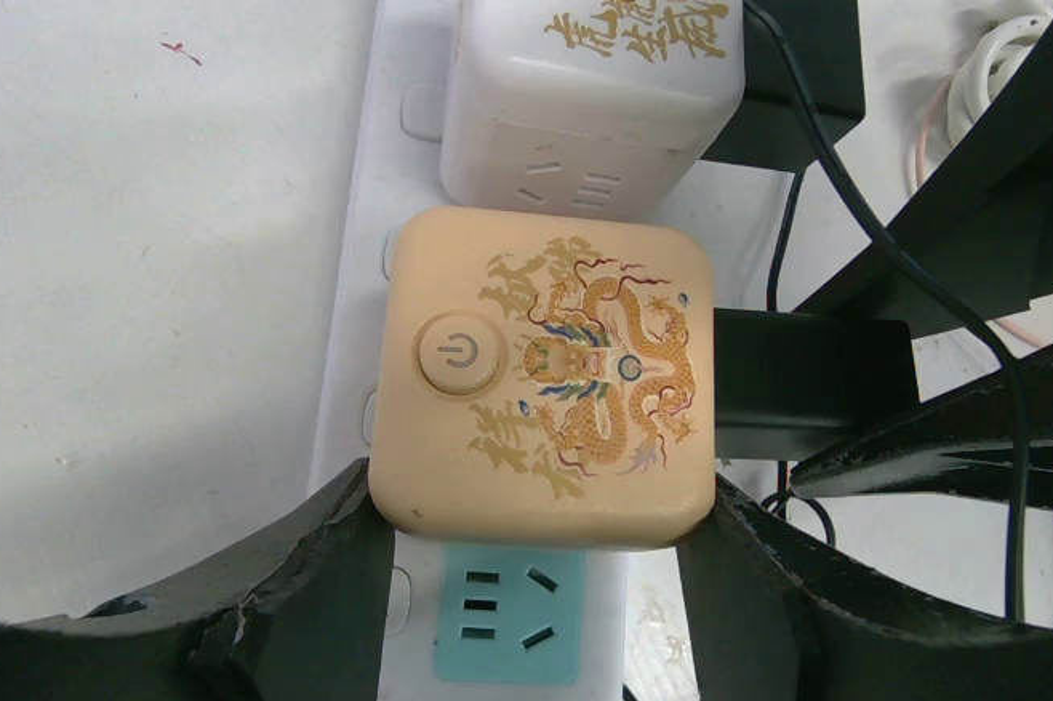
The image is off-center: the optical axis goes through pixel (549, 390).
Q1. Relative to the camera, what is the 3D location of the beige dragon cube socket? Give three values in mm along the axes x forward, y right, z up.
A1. (119, -1, -5)

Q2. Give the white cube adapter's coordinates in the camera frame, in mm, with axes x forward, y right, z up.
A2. (137, 9, 58)

